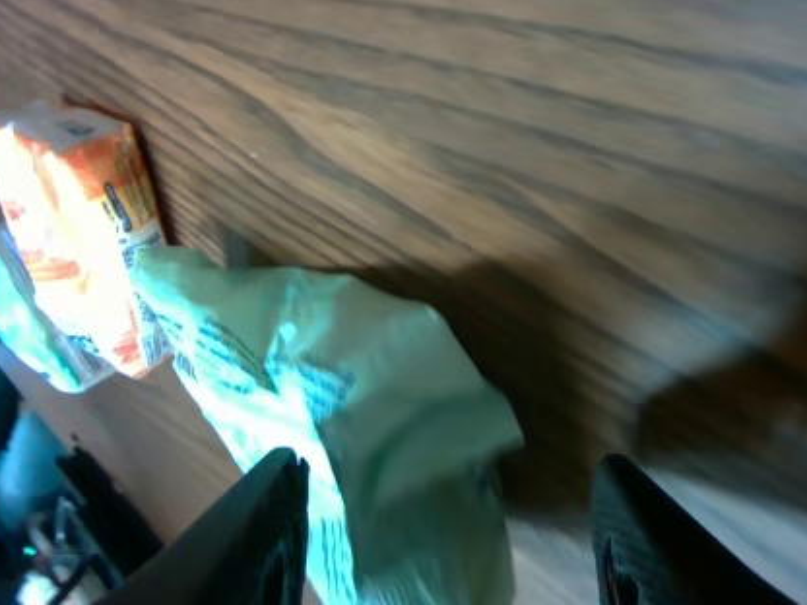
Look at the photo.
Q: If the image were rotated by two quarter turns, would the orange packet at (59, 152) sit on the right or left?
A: Right
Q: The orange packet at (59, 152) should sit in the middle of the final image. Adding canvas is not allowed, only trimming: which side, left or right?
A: Right
